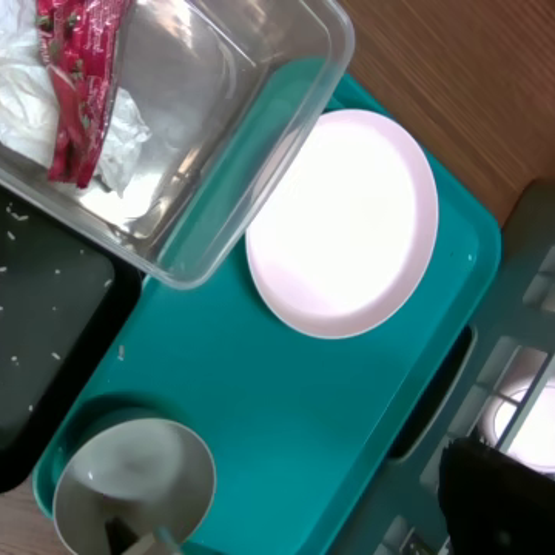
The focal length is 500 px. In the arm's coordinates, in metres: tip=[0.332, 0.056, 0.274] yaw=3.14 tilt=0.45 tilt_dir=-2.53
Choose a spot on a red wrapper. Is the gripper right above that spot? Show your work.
Red wrapper: at (80, 23)
Going straight down, the gripper lands at: (56, 249)
Offset right in the picture: about 0.016 m
Offset up in the picture: about 0.136 m
Picture right, in the arm's axes = (cos(yaw), sin(yaw)) = (cos(3.14), sin(3.14)) = (-1.000, 0.002)
Picture up, in the arm's axes = (-sin(yaw), cos(yaw)) = (-0.002, -1.000)
Move = offset right * picture right + offset up * picture up = 0.016 * (-1.000, 0.002) + 0.136 * (-0.002, -1.000) = (-0.016, -0.136) m
Target = tip + move = (0.332, 0.056) + (-0.016, -0.136) = (0.316, -0.080) m
Length of the move = sqrt((-0.016)^2 + (-0.136)^2) = 0.137 m
Lined up (within 0.02 m)? 0.137 >= 0.02, so no
